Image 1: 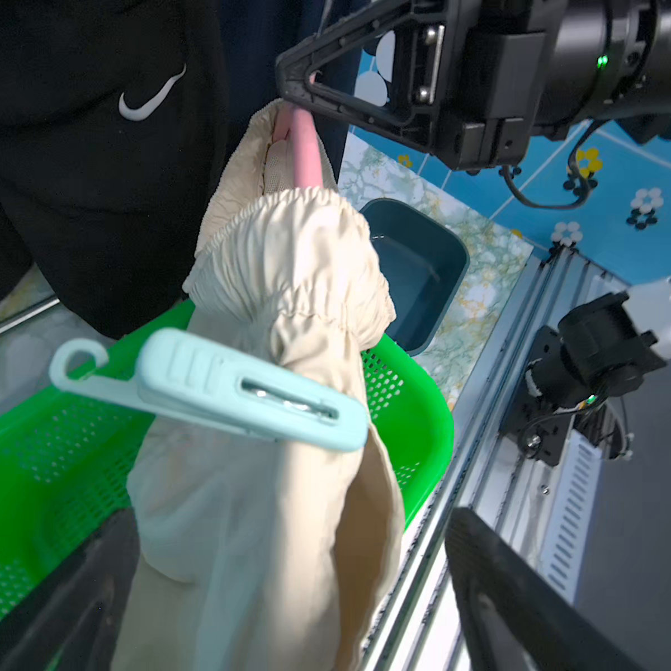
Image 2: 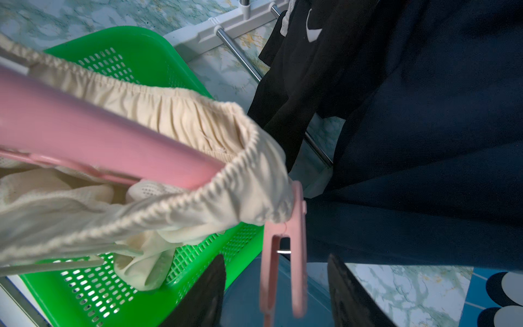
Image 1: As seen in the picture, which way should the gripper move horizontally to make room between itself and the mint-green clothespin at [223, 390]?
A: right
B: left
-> A
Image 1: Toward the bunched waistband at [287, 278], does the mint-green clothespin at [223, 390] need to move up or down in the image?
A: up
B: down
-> A
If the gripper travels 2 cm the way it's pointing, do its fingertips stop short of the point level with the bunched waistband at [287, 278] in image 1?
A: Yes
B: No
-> A
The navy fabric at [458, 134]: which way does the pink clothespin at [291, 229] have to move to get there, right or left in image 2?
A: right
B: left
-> A
